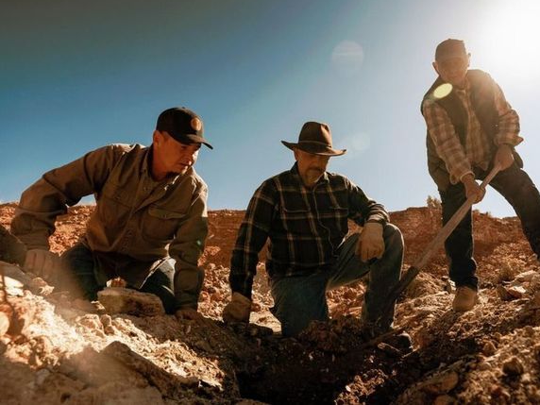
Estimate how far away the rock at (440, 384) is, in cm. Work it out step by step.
Endpoints: (422, 389), (459, 377)
True size ~ 16.2 cm
Apparent size = sqrt((459 - 422)**2 + (389 - 377)**2) = 39 px
Focal length ~ 400 px
Distance = focal length * true size / apparent size = 400 * 16.2 / 39 = 166.2 cm
